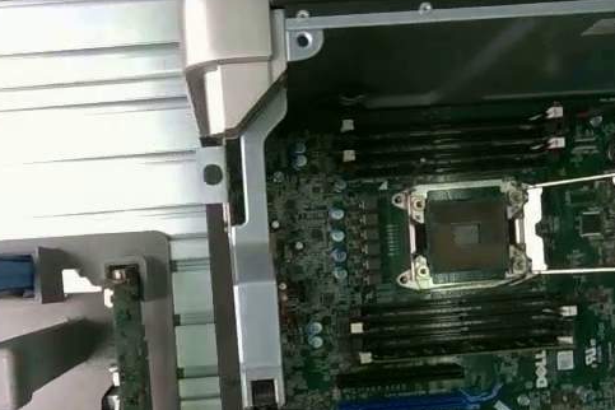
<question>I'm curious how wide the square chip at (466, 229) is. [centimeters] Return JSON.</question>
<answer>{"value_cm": 5.9}</answer>
